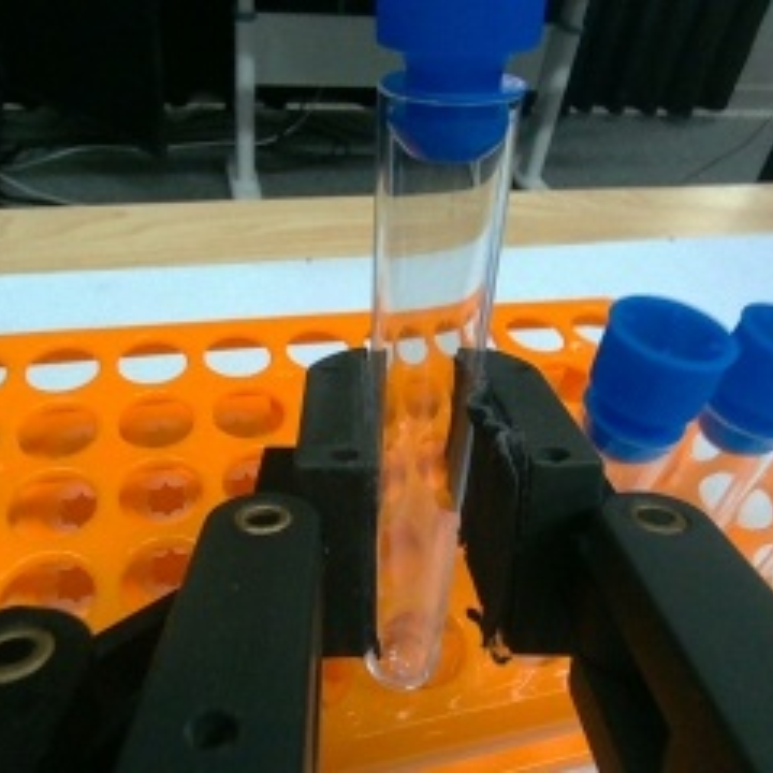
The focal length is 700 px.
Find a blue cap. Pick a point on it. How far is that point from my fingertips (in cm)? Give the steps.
Where the fingertips would meet: pixel (410, 434), depth ≈ 11.4 cm
Blue cap: pixel (665, 349), depth ≈ 9.2 cm
Forward = object depth - fingertip depth = 9.2 - 11.4 = -2.2 cm
Right of the fingertips ≈ 3.2 cm
Down from the fingertips ≈ -1.3 cm
Total distance = √(forward² + right² + down²) = √((-2.2)² + 3.2² + (-1.3)²) = 4.1 cm
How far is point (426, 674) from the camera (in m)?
0.126
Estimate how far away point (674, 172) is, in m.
2.032
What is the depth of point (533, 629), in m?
0.082
